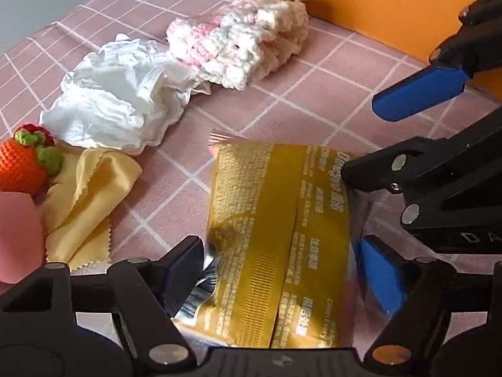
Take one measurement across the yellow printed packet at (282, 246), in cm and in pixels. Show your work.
Real size ≈ 5.3 cm
Endpoints: (207, 239), (349, 253)
Size in pixels = √((349 - 207)² + (253 - 239)²) = 143 px
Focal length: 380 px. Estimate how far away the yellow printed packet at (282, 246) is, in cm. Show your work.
Distance from the camera = focal length · real size / size in pixels = 380 · 5.3 / 143 = 14.1 cm
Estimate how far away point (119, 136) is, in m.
0.213
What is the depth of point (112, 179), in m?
0.199
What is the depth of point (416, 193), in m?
0.121
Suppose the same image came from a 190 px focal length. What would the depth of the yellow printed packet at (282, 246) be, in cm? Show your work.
Distance from the camera = focal length · real size / size in pixels = 190 · 5.3 / 143 = 7.0 cm
